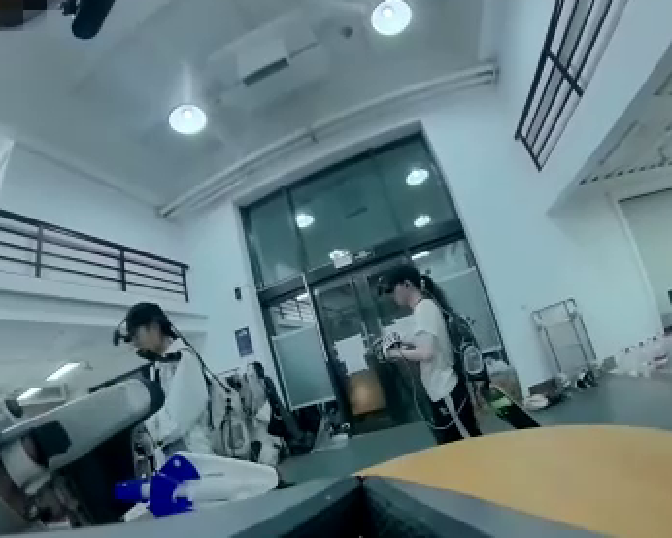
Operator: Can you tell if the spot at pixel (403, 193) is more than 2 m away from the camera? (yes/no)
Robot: yes
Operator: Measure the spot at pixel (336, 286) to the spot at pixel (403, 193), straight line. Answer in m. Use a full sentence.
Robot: In the real scene, the spot at pixel (336, 286) and the spot at pixel (403, 193) are separated by 1.47 m, point to point.
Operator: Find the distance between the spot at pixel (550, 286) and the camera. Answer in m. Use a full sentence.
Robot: The depth at the spot at pixel (550, 286) is 2.65 m.
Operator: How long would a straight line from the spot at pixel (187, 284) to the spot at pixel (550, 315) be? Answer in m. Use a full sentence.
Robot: The real-world distance between the spot at pixel (187, 284) and the spot at pixel (550, 315) is approximately 4.73 m.
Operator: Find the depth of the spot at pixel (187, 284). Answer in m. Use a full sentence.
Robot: The depth of the spot at pixel (187, 284) is 4.21 m.
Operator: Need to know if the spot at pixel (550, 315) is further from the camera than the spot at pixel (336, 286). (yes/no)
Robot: no
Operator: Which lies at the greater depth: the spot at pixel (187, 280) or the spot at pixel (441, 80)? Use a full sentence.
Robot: As for the spot at pixel (187, 280) and the spot at pixel (441, 80), the farther away is the spot at pixel (187, 280).
